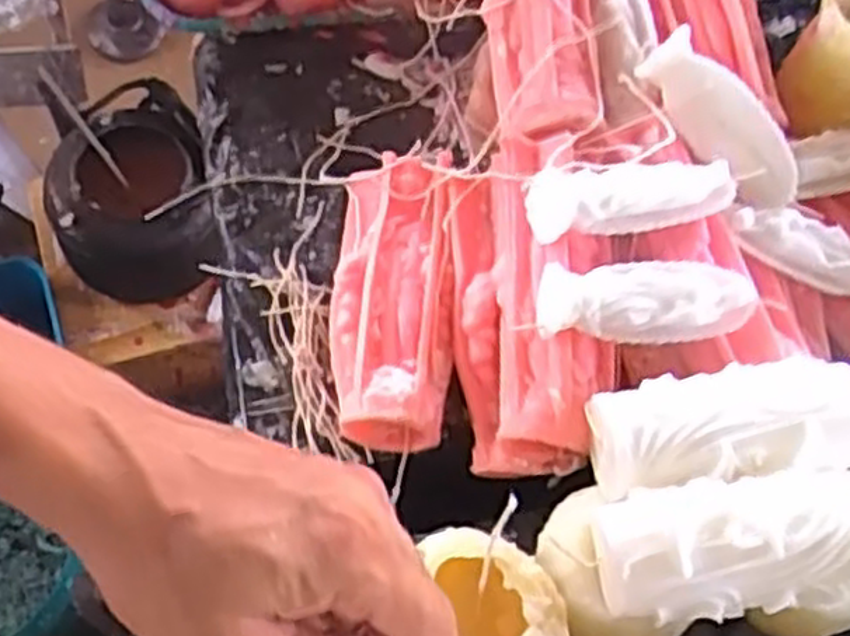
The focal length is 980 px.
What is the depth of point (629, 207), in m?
0.46
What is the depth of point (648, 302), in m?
0.45
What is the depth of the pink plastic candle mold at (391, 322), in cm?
51.7
